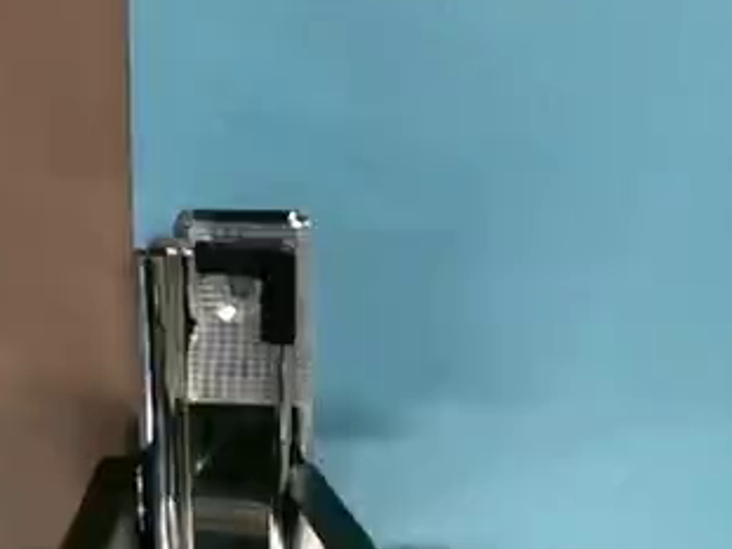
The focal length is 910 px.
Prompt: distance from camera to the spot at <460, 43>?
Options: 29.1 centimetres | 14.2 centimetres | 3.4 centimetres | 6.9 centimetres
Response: 14.2 centimetres

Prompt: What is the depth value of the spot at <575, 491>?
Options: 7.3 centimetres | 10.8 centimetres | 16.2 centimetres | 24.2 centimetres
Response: 16.2 centimetres

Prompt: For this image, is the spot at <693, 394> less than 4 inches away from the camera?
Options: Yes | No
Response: No

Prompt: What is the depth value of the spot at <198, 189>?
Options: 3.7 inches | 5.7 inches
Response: 5.7 inches

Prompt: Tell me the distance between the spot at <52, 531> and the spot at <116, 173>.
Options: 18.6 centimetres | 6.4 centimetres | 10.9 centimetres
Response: 6.4 centimetres

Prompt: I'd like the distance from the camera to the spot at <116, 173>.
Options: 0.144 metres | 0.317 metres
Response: 0.144 metres

